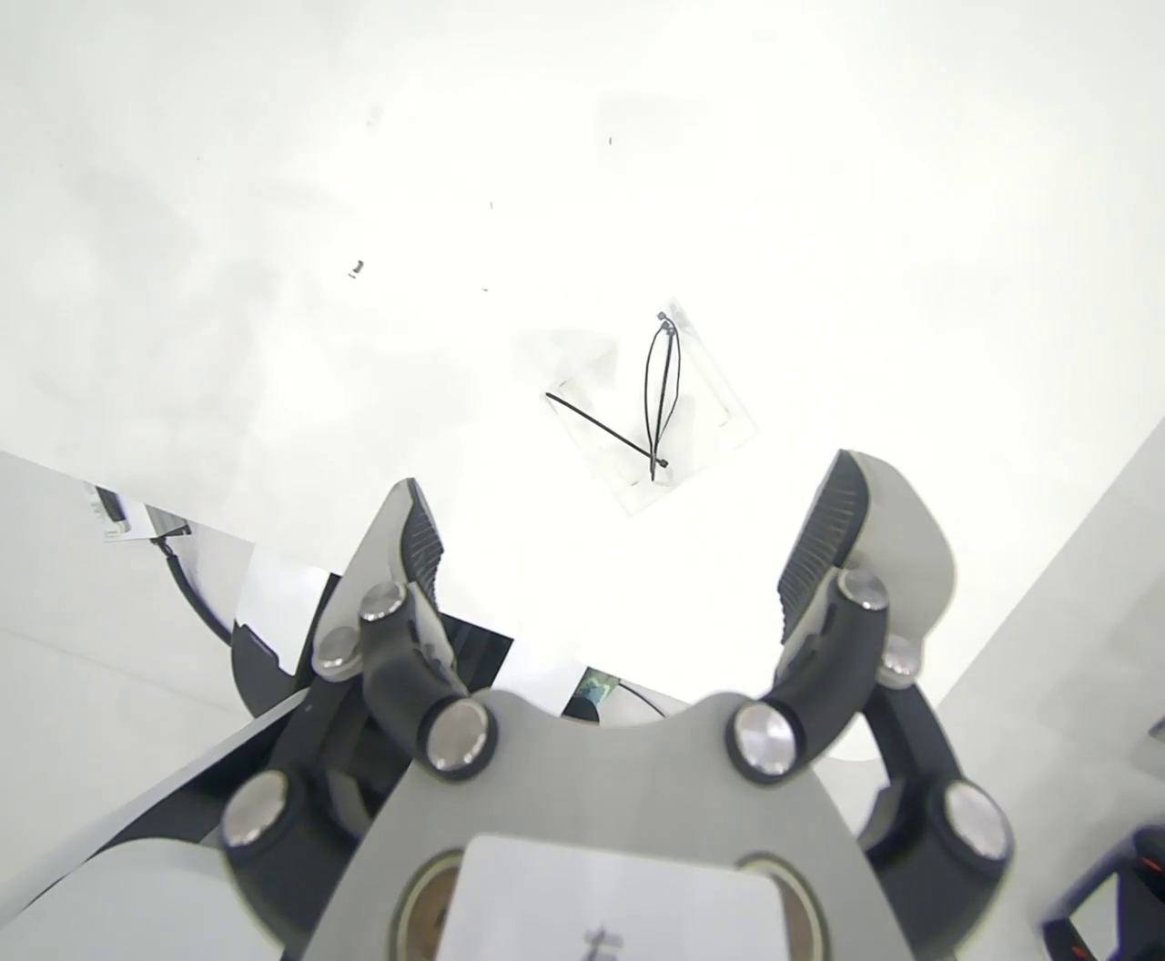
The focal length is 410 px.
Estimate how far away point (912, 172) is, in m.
0.232
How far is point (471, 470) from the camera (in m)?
0.281
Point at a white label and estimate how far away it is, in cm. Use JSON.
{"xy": [523, 899], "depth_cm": 4.2}
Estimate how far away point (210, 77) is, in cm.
22.2
